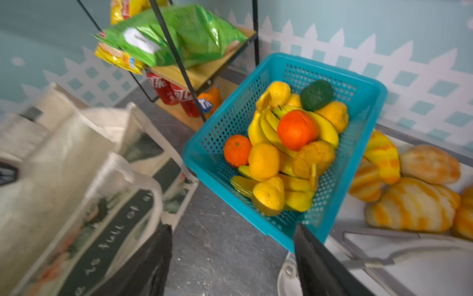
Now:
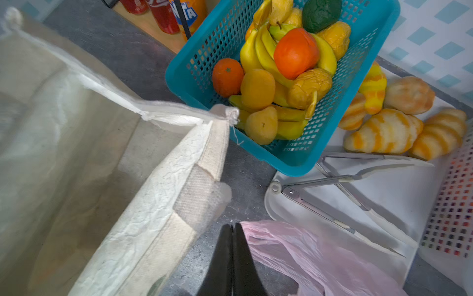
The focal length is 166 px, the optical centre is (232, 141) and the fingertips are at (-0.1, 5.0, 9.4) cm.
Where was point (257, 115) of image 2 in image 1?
[263, 185]
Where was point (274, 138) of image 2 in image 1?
[283, 209]
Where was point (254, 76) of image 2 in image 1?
[258, 149]
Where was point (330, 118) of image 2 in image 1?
[336, 189]
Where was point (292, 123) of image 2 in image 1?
[300, 194]
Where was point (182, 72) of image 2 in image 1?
[198, 147]
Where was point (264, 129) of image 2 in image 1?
[270, 200]
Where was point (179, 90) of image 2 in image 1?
[192, 163]
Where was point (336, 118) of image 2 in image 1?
[342, 189]
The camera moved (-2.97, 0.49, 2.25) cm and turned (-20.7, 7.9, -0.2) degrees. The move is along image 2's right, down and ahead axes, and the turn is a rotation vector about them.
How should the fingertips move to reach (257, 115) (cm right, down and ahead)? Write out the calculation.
Match in image 1: (263, 185)
Lens distortion: small
Corrected for the turn = (263, 185) rotated by (20.7, -7.9, 0.2) degrees = (239, 124)
Disparity in x = 239 - 257 = -18 px
Pixels from centre = 239 - 232 = 7 px
Depth = (focal length * move right - pixels from centre * move ahead) / disparity = (166 * (-2.97) - 7 * 2.25) / (-18) = (-493.02 - 15.75) / (-18) = -508.77 / (-18) = 28.3 cm
Right of the camera ≈ 4.3 cm
Down from the camera ≈ -4.2 cm
From the fingertips = (right, down, depth) - fingertips = (4.3, -4.2, 28.3) - (-0.1, 5.0, 9.4) = (4.4, -9.2, 18.9) cm
Between the fingers? no
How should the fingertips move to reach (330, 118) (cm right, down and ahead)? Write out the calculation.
Match in image 1: (336, 189)
Lens distortion: small
Corrected for the turn = (336, 189) rotated by (20.7, -7.9, 0.2) degrees = (303, 127)
Disparity in x = 303 - 330 = -27 px
Pixels from centre = 303 - 232 = 71 px
Depth = (focal length * move right - pixels from centre * move ahead) / disparity = (166 * (-2.97) - 71 * 2.25) / (-27) = (-493.02 - 159.75) / (-27) = -652.77 / (-27) = 24.2 cm
Right of the camera ≈ 14.4 cm
Down from the camera ≈ -3.1 cm
From the fingertips = (right, down, depth) - fingertips = (14.4, -3.1, 24.2) - (-0.1, 5.0, 9.4) = (14.5, -8.1, 14.8) cm
Between the fingers? no
